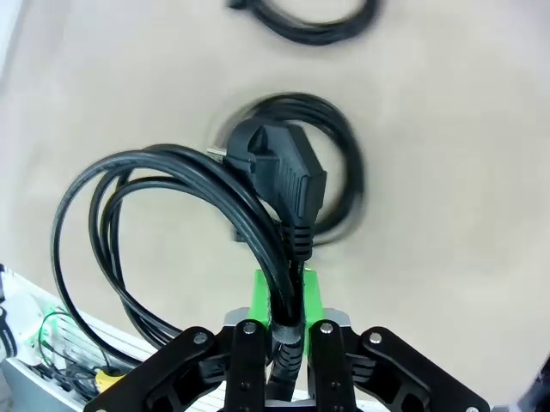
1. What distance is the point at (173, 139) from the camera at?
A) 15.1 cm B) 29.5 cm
B
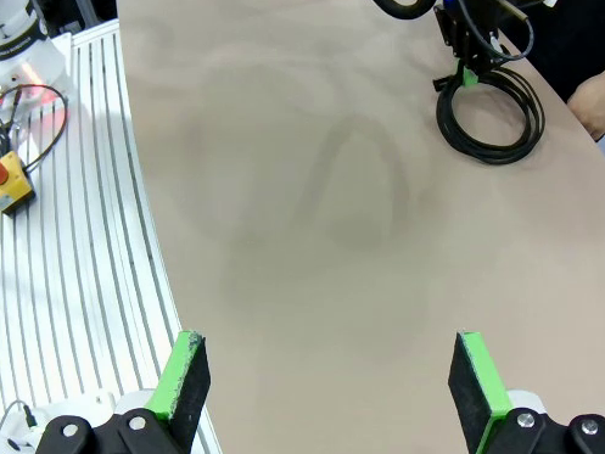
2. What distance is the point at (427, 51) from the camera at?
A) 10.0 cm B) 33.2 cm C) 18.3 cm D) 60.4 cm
D
